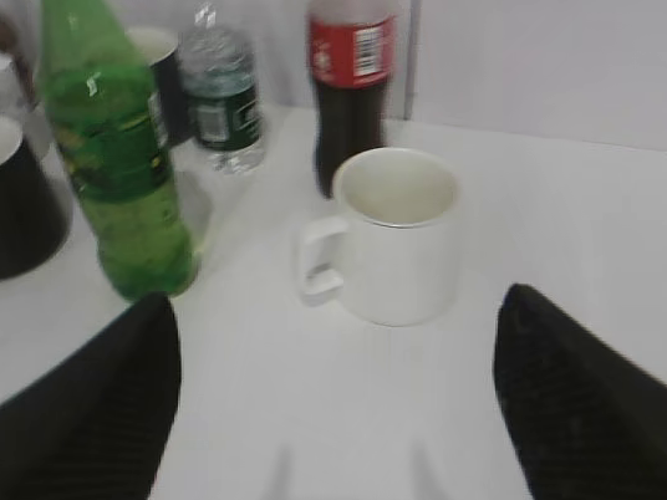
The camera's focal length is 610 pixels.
* **pixel x=219, y=378 z distance from camera (cm):** 35.6
* **the white mug at x=387, y=235 z distance from camera (cm):** 34.4
* **pixel x=586, y=295 z distance from camera (cm):** 38.8
* **pixel x=539, y=490 z distance from camera (cm):** 9.8
* **pixel x=375, y=495 z distance from camera (cm):** 30.7
* **pixel x=550, y=103 z distance from camera (cm):** 53.5
* **pixel x=473, y=226 z distance from camera (cm):** 43.5
